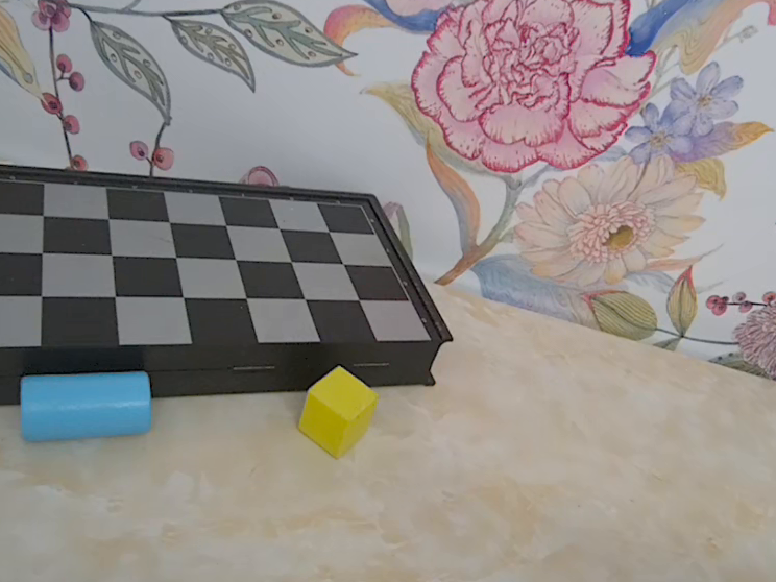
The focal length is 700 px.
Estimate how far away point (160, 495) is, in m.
0.336
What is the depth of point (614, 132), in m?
0.498
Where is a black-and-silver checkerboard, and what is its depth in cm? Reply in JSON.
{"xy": [20, 271], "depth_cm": 36.7}
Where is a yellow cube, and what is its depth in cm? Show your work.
Position in the image: (340, 402)
Endpoints: (314, 441), (360, 381)
Span in pixels = sqrt((360 - 314)^2 + (441 - 381)^2) = 76 px
Real span ≈ 4.0 cm
Distance = focal length * real span / span in pixels = 700 * 4.0 / 76 = 36.8 cm
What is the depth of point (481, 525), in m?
0.379
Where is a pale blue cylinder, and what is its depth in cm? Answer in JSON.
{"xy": [76, 406], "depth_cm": 33.1}
